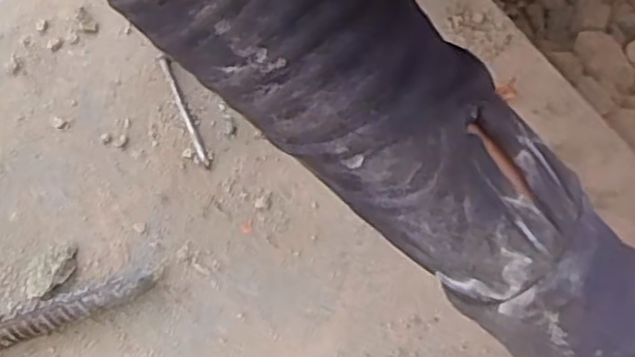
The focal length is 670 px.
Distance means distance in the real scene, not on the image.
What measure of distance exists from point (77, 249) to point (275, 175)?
0.116 metres

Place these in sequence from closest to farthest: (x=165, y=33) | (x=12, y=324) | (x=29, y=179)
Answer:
(x=165, y=33) → (x=12, y=324) → (x=29, y=179)

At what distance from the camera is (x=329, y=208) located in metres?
0.373

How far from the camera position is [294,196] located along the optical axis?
1.224ft

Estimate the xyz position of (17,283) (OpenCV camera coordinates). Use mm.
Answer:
(-158, 56, 336)

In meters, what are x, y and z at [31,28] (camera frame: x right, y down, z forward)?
(-0.169, -0.090, 0.381)

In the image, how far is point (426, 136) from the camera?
0.206 meters

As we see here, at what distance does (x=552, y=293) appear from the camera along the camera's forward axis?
0.689 feet

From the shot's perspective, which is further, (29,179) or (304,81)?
(29,179)

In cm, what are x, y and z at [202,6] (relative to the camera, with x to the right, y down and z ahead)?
(-3.3, -4.9, 18.9)

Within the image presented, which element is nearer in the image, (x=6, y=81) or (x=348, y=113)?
(x=348, y=113)

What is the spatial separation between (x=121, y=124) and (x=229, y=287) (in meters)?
0.112

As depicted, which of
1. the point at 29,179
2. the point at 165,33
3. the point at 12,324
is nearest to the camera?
the point at 165,33

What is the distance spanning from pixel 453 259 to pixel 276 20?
0.093m

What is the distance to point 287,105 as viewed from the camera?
20.4 cm

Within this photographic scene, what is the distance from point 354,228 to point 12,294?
0.615 feet

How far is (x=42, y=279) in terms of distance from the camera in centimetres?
33.2

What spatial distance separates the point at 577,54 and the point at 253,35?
12.33 inches

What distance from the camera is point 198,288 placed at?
350 mm

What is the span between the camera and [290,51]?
19.5 centimetres

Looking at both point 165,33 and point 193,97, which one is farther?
point 193,97

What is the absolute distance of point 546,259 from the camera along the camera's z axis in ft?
0.690

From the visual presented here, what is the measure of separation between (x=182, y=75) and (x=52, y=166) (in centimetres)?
9.1
